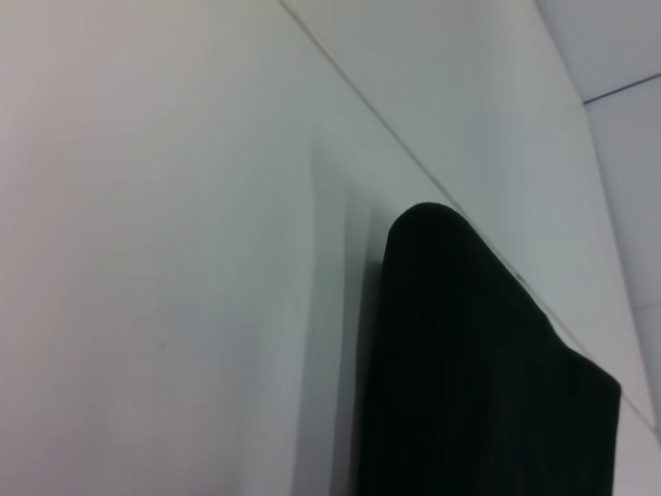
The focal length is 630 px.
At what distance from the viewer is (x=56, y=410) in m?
0.143

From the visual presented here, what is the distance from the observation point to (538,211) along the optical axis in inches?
22.75

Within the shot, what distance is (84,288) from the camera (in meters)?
0.158

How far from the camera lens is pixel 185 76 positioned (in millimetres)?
214

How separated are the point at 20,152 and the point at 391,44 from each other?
0.278m

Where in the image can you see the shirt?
(475, 373)

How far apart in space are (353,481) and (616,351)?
1.814 ft

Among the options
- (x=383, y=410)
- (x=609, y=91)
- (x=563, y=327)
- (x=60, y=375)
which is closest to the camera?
(x=60, y=375)

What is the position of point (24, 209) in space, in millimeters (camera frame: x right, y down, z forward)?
(-71, -10, 151)

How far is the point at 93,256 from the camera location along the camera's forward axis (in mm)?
163

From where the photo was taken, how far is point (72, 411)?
147mm

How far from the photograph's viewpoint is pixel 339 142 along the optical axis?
0.295 m

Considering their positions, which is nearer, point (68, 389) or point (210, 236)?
point (68, 389)

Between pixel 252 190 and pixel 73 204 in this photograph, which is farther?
pixel 252 190

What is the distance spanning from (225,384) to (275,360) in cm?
2.6

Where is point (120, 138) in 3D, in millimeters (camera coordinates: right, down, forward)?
(-58, -32, 182)

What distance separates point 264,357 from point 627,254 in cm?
78.9

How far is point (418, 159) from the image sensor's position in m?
0.372
